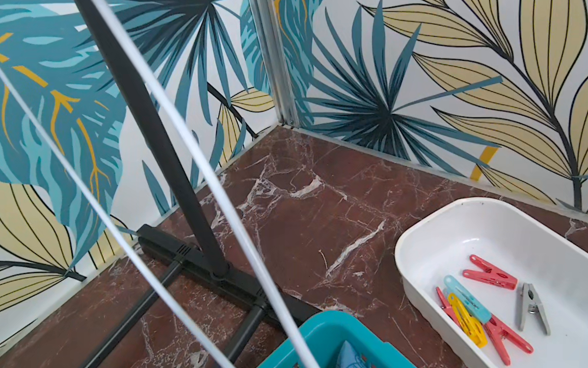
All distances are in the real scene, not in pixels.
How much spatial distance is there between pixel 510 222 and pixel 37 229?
0.666 metres

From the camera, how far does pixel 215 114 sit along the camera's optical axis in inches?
27.93

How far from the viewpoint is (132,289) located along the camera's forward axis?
0.526 m

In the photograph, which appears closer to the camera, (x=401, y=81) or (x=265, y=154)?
(x=401, y=81)

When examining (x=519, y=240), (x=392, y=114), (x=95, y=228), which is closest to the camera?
(x=519, y=240)

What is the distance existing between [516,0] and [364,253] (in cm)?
35.6

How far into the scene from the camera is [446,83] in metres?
0.554

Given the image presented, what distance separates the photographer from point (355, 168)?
0.634 meters

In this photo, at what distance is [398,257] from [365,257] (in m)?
0.092

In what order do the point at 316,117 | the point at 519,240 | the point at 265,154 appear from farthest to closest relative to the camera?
the point at 316,117, the point at 265,154, the point at 519,240

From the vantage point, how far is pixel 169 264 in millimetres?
535

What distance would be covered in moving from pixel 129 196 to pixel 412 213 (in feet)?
1.609

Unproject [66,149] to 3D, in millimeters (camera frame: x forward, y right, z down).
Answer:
(520, -352, -49)

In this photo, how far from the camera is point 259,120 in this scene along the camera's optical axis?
805 mm

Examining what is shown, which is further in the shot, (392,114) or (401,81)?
(392,114)

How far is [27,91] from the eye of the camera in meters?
0.465

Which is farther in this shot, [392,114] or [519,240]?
[392,114]

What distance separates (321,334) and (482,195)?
359 millimetres

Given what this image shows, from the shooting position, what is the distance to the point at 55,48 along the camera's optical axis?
0.476m

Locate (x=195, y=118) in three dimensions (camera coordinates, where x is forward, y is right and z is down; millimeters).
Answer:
(677, -196, -121)

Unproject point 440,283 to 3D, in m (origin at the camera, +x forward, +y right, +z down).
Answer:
(0.436, 0.185, 0.117)

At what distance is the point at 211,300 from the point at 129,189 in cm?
26.5

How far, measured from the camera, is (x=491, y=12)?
1.505 feet
